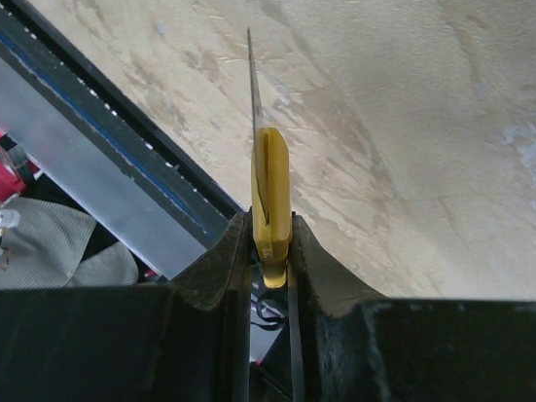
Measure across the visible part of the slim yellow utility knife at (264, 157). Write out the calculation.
Actual span ≈ 1.0 cm
Edges: (252, 158), (288, 157)
Apparent span = sqrt((288 - 252)^2 + (158 - 157)^2) = 36 px
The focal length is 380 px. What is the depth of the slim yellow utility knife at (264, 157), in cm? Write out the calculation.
Depth = focal length * actual span / apparent span = 380 * 1.0 / 36 = 10.6 cm
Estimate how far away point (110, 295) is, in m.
0.034
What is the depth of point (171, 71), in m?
0.240
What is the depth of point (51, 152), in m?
0.605
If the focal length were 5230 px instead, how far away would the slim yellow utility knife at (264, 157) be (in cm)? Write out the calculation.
Depth = focal length * actual span / apparent span = 5230 * 1.0 / 36 = 145.3 cm
